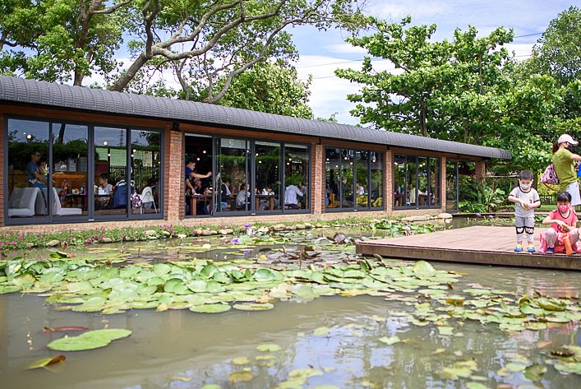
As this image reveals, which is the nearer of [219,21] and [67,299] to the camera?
[67,299]

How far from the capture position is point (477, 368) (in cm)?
325

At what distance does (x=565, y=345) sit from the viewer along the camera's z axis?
3.70m

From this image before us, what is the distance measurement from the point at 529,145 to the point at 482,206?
13.3 ft

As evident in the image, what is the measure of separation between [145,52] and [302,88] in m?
11.6

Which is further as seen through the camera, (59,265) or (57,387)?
(59,265)

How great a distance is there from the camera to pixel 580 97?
3164 cm

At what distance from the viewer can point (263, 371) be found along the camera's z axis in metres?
3.26

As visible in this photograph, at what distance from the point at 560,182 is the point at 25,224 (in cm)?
959

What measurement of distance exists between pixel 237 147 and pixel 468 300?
1085 cm

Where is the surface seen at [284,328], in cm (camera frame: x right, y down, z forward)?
(-4, 102, 424)

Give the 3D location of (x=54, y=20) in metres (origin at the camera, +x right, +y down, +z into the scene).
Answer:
(-8.49, -6.25, 20.31)

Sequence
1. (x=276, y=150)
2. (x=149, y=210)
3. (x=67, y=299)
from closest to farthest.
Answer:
(x=67, y=299)
(x=149, y=210)
(x=276, y=150)

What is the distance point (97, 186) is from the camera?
1224cm

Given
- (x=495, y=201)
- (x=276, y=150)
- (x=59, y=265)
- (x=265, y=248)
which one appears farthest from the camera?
(x=495, y=201)

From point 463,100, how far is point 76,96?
1768 centimetres

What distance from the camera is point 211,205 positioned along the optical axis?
1465 centimetres

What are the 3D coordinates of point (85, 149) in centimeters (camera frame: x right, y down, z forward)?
(-436, -96, 1199)

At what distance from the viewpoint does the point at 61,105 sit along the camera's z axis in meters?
10.6

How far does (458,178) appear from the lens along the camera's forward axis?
2565 centimetres

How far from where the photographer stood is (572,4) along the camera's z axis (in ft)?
114

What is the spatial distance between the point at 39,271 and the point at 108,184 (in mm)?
6277

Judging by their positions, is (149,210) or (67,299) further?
(149,210)
